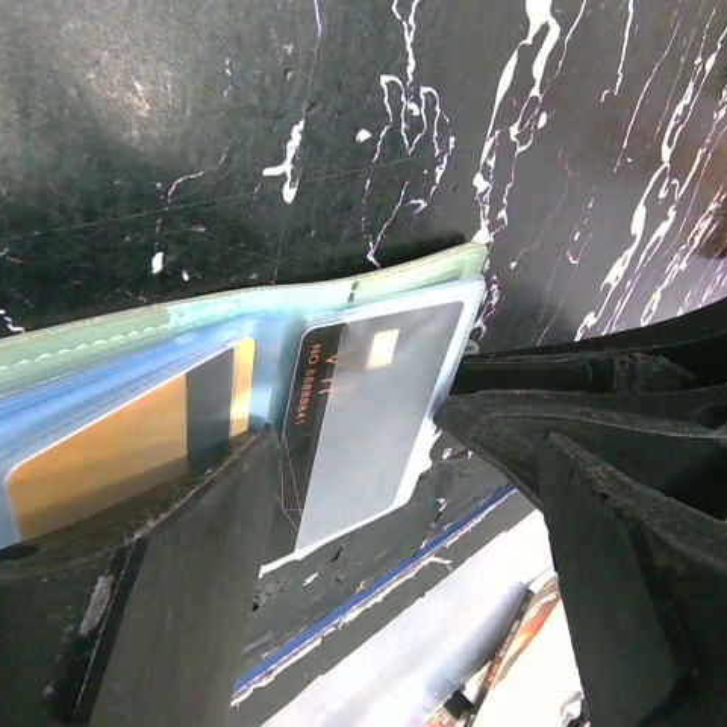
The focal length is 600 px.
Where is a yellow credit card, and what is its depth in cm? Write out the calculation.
Pixel: (165, 432)
Opposite edges: (14, 514), (250, 387)
Apparent size = sqrt((250 - 14)^2 + (514 - 387)^2) = 268 px
True size: about 4.9 cm
Distance from the camera = focal length * true size / apparent size = 600 * 4.9 / 268 = 11.0 cm
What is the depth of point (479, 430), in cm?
18.5
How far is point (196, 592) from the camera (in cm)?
9.7
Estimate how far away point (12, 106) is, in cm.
7.7
